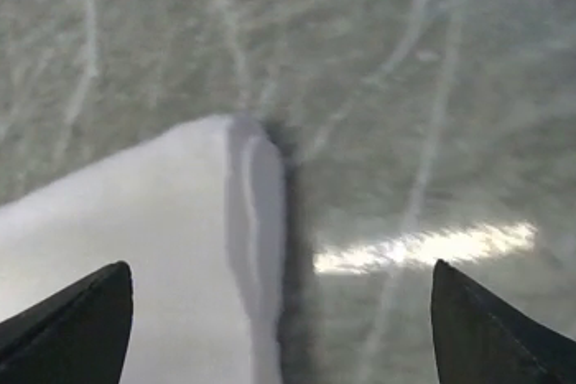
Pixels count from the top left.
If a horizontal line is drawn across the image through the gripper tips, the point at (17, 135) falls above it.
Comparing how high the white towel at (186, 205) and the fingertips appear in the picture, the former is higher.
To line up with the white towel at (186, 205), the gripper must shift left.
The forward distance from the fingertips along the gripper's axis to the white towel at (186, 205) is 126 millimetres.
